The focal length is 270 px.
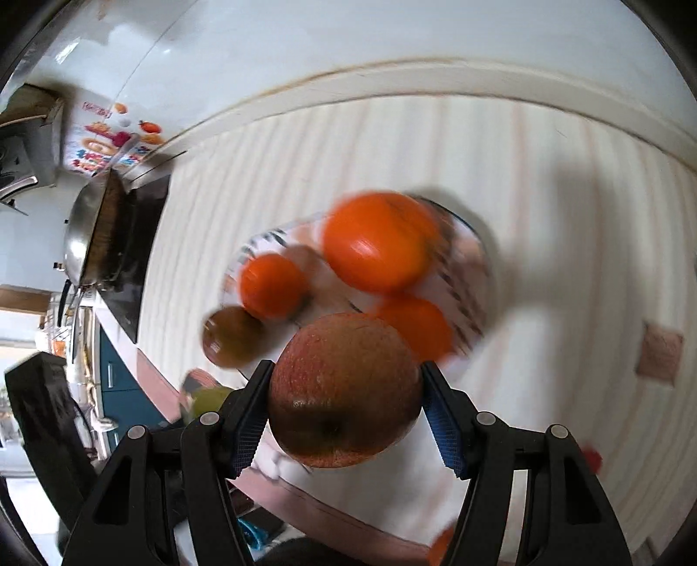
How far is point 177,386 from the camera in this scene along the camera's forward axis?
1.146 feet

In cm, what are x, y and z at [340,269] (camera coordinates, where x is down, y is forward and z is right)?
(-1.6, 16.8, -0.4)

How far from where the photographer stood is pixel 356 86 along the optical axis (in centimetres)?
26.0

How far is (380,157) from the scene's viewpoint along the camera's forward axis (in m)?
0.24

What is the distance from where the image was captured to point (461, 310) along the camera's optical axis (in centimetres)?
18.2

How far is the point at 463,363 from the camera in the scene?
18.7cm

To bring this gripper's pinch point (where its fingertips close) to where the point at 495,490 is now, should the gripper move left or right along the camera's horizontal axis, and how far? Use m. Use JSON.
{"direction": "right", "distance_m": 0.030}

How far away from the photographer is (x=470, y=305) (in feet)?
0.59

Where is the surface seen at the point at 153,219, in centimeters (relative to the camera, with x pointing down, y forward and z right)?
(-17.2, 47.3, -43.8)

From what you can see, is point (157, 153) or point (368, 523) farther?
point (157, 153)

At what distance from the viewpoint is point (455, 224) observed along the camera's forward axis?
190 millimetres

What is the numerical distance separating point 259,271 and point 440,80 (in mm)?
283

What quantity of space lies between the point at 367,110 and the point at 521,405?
33.1 cm

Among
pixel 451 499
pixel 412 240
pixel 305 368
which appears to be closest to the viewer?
pixel 305 368

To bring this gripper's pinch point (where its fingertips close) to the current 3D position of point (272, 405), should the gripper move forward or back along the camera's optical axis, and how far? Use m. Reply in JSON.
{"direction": "back", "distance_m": 0.046}

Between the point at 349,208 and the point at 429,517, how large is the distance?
0.862 ft

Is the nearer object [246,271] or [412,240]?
[412,240]

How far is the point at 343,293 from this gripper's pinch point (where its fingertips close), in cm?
10.9

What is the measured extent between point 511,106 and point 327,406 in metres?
0.30

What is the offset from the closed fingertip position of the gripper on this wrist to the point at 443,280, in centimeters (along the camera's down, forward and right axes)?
(-4.8, 6.1, 7.0)

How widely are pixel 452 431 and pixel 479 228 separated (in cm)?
17.5

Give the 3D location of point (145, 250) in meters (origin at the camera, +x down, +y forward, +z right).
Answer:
(-0.100, 0.467, -0.447)

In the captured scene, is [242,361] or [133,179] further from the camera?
[133,179]

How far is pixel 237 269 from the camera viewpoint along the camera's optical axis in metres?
0.27

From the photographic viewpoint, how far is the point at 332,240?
16.3 centimetres

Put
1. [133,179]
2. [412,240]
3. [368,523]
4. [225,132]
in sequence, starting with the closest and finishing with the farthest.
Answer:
[412,240], [368,523], [225,132], [133,179]

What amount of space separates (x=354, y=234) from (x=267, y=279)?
9.1 cm
